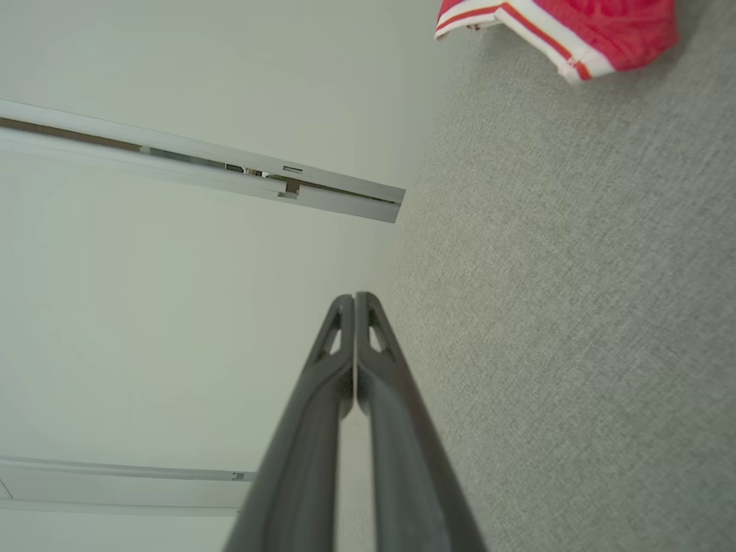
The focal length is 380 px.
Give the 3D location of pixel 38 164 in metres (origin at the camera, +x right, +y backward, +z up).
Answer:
(-0.588, -0.621, 0.200)

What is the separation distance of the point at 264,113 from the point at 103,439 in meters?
1.049

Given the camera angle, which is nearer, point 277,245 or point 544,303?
point 544,303

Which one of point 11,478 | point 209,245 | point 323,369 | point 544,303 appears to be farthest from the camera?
point 11,478

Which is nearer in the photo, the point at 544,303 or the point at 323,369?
the point at 323,369

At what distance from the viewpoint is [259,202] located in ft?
2.377

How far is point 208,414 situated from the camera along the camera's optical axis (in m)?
1.038

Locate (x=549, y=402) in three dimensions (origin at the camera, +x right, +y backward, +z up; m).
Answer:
(0.084, -0.180, -0.059)

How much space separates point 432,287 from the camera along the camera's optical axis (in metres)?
0.306

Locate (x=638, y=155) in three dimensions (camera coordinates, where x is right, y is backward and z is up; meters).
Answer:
(0.109, -0.157, 0.049)

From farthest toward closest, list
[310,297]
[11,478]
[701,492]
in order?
1. [11,478]
2. [310,297]
3. [701,492]

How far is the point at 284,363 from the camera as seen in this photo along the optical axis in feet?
3.178

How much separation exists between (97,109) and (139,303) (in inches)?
16.14

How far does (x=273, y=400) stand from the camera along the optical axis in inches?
40.92

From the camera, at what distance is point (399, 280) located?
38.3cm

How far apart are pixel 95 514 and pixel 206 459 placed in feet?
1.544

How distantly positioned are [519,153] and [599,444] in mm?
158

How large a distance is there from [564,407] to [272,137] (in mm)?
631

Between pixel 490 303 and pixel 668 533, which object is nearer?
pixel 668 533

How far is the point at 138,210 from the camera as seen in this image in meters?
0.697

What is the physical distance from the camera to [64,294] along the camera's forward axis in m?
0.768

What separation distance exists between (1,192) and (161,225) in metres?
0.290

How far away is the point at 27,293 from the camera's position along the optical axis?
753 mm
